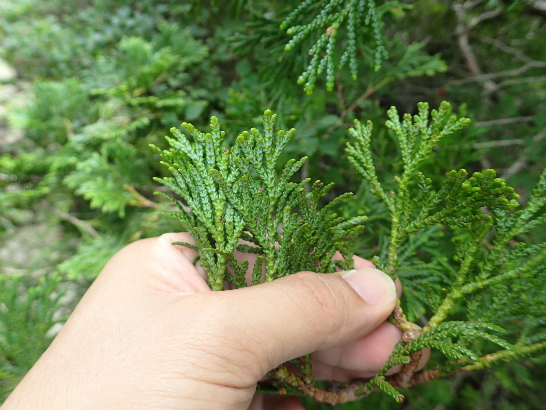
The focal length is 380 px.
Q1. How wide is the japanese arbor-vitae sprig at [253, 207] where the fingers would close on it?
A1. 7.6 centimetres

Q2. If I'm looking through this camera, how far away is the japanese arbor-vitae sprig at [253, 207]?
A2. 12.9 centimetres

